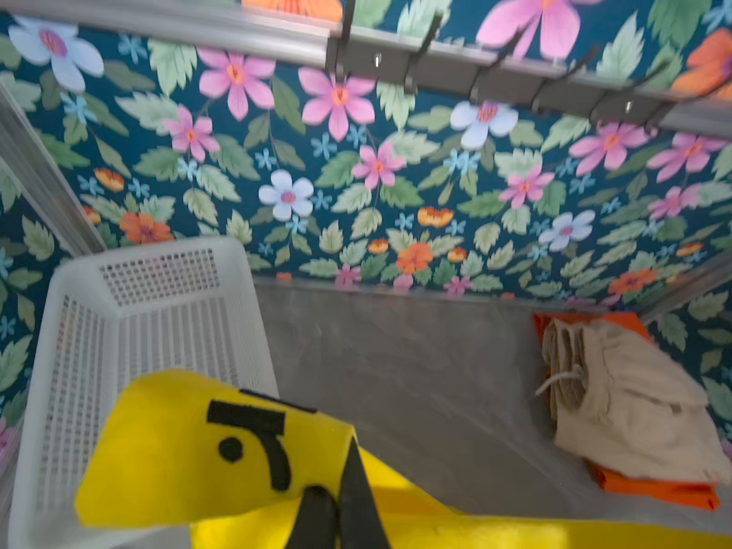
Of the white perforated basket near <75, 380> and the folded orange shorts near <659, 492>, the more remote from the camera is the folded orange shorts.
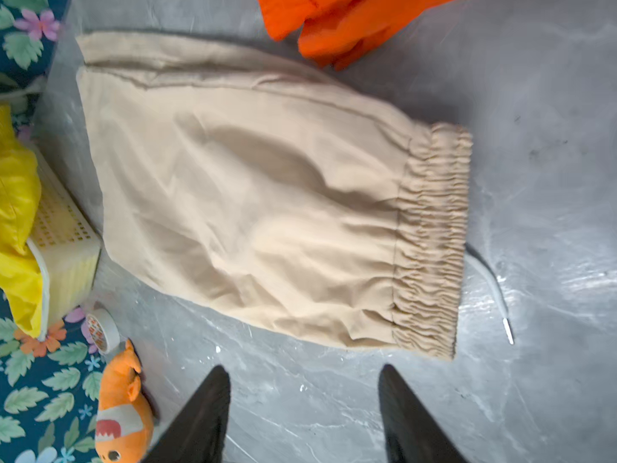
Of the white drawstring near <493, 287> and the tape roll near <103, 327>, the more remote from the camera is the tape roll.
